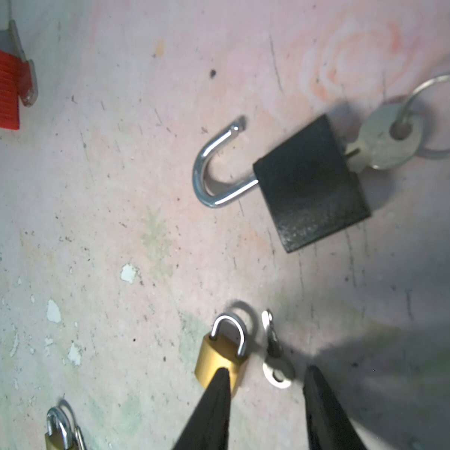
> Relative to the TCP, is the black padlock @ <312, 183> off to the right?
yes
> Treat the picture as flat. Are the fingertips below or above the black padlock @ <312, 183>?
The fingertips appear below the black padlock @ <312, 183> in the picture.
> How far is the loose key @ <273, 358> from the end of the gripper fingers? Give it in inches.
The fingertips are 0.4 in from the loose key @ <273, 358>.
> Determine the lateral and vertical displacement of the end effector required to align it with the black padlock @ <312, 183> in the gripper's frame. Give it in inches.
The alignment correction needed for the black padlock @ <312, 183> in the gripper's frame is 0.6 in right and 2.6 in up.
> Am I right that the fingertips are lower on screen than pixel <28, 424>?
No.
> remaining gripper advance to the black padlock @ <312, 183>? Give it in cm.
About 1.2 cm, forward only.
